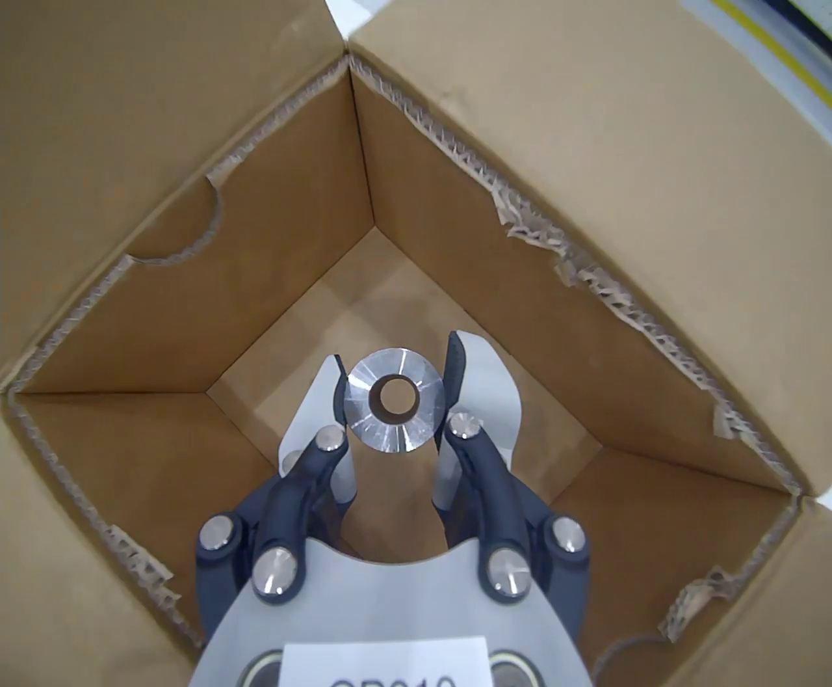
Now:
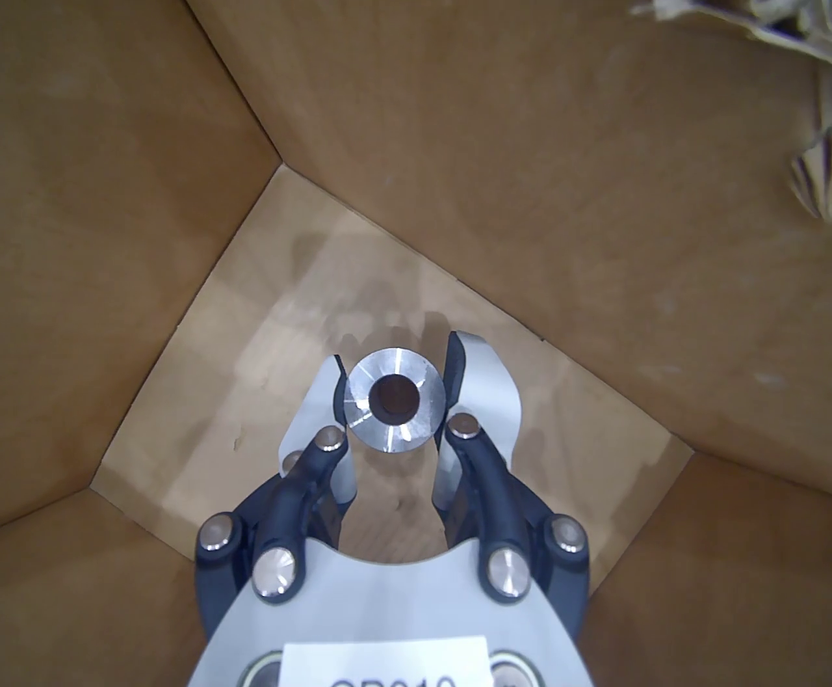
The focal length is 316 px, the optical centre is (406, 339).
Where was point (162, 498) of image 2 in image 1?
[254, 408]
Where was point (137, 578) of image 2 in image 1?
[232, 449]
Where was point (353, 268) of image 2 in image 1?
[403, 293]
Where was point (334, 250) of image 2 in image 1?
[394, 281]
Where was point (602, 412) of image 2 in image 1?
[538, 408]
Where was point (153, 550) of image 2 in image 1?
[239, 439]
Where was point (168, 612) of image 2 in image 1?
[248, 472]
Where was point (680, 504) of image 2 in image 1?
[583, 478]
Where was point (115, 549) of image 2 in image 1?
[221, 429]
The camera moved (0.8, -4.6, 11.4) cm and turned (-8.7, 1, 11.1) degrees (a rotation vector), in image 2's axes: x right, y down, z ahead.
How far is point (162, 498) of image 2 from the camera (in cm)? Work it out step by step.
In image 1: (254, 408)
Lens distortion: small
With the camera's turn undone = (254, 408) rotated by (8.7, -1, -11.1) degrees = (263, 387)
Parallax in y = 387 - 498 = -111 px
Pixels from centre = 387 - 339 = 48 px
Depth = (focal length * move down - pixels from centre * move ahead) / parallax = (316 * (-4.6) - 48 * 11.4) / (-111) = (-1453.6 - 547.2) / (-111) = -2000.8 / (-111) = 18.0 cm
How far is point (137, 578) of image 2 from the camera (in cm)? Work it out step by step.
In image 1: (232, 449)
Lens distortion: too large to triangulate
Depth ≈ 15.1 cm
